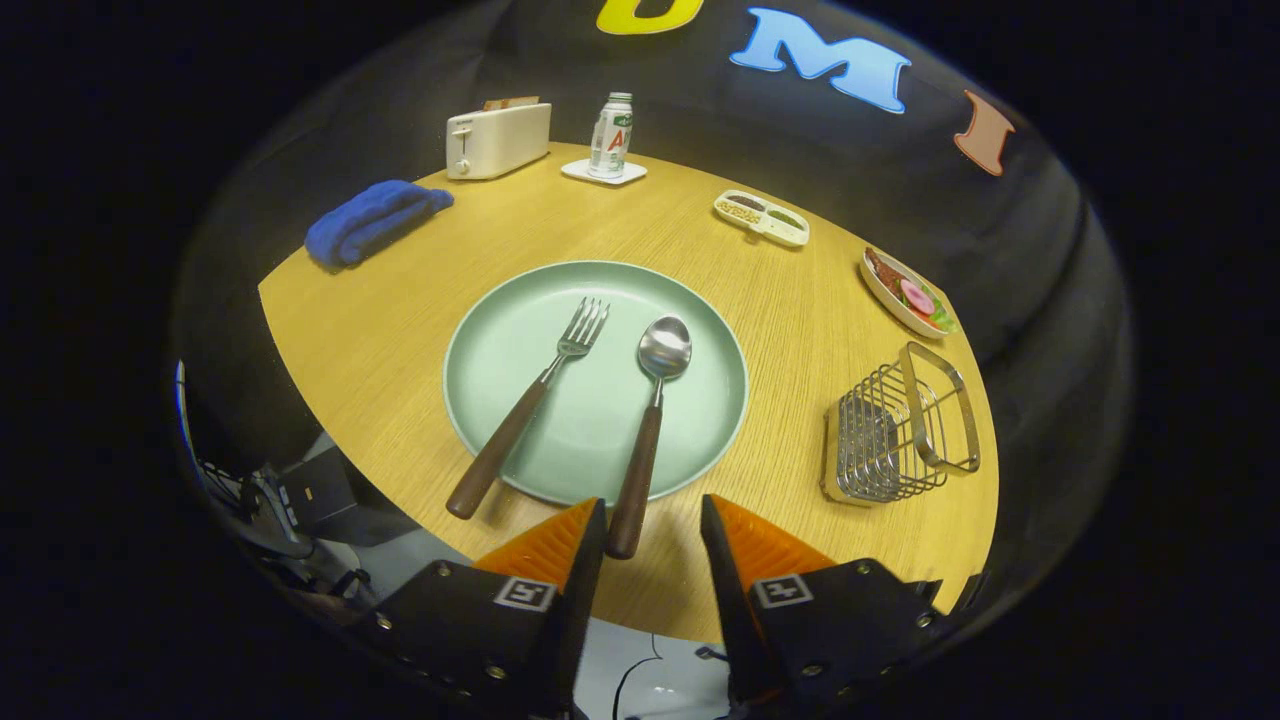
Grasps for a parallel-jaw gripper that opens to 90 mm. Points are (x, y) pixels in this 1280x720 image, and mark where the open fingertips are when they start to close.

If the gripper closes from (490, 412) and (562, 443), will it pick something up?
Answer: Yes

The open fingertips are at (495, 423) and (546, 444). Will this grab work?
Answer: Yes

